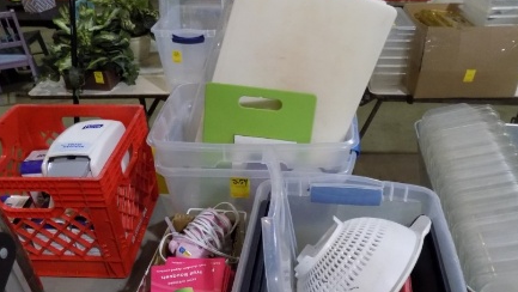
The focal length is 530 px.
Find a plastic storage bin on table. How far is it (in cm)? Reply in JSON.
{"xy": [230, 160], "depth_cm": 113.7}
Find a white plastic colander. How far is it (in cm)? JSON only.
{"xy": [354, 277], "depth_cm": 85.3}
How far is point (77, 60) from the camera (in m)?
1.491
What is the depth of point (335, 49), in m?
1.116
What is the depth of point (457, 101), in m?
1.561
